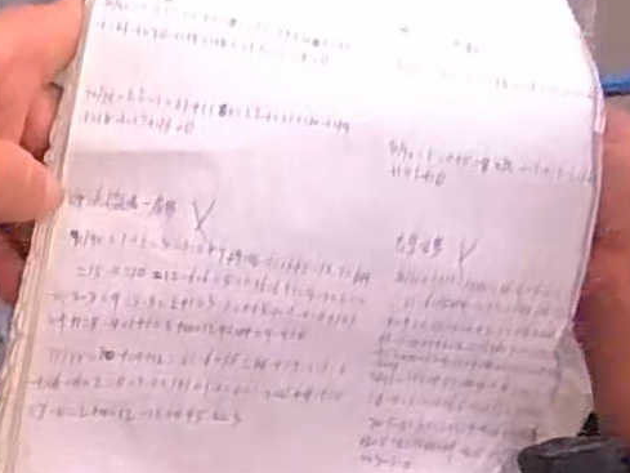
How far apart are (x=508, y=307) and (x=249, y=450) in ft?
0.38

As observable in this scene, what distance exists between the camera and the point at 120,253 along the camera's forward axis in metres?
0.26

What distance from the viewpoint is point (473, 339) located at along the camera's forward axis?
0.31m

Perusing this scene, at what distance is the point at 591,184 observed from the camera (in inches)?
12.45

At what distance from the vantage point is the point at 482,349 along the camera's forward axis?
31.2 cm

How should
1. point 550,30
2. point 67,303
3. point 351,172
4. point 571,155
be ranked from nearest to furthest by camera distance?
1. point 67,303
2. point 351,172
3. point 571,155
4. point 550,30

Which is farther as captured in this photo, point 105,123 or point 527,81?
point 527,81

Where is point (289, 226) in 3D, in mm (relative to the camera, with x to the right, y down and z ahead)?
(-10, -4, 278)

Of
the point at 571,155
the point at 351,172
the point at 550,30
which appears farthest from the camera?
the point at 550,30

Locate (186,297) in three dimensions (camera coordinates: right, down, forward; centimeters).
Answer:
(-4.5, 2.1, 26.7)

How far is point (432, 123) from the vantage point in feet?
0.98

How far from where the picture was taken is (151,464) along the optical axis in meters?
0.27

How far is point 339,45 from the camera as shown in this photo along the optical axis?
296 millimetres

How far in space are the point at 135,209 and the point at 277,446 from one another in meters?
0.10

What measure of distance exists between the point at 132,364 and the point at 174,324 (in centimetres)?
2.0

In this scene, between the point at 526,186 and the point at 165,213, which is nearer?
the point at 165,213

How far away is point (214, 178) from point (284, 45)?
59mm

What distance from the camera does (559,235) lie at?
0.32 meters

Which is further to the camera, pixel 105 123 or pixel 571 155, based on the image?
pixel 571 155

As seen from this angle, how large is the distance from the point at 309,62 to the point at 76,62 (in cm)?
8.4

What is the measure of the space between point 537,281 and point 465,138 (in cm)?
6.4

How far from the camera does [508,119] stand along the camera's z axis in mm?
311

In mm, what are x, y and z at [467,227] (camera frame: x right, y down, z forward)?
(57, -4, 301)
